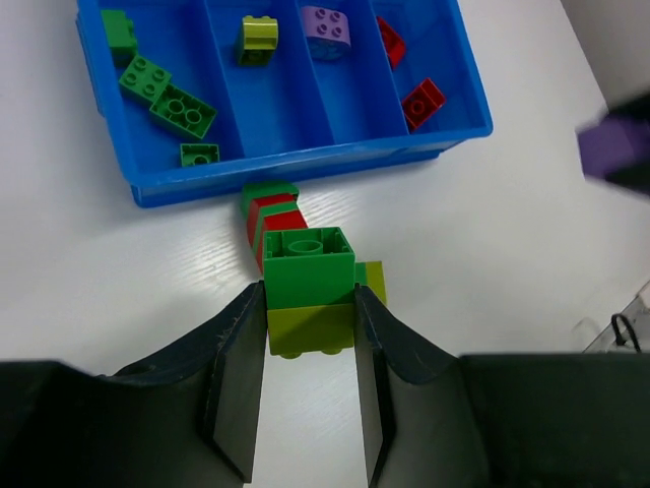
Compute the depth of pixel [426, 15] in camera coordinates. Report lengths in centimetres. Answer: about 44.1 cm
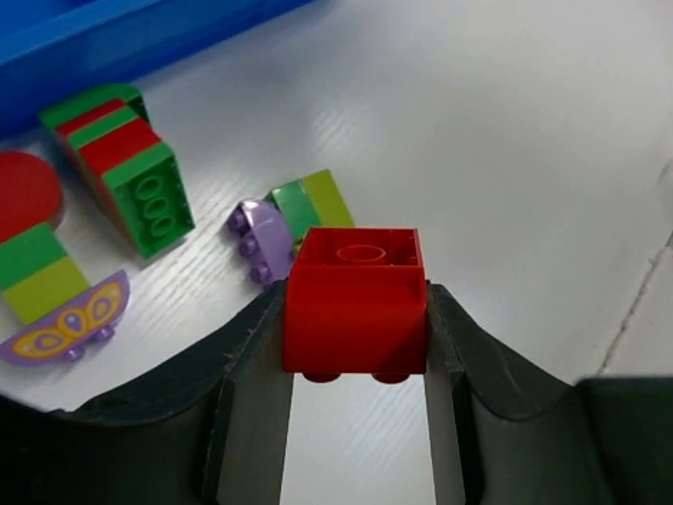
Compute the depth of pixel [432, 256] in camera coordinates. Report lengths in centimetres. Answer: about 37.7 cm
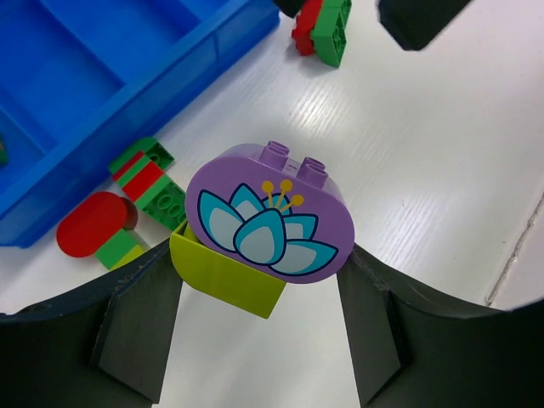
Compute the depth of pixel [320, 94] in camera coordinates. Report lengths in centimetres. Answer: about 34.2 cm
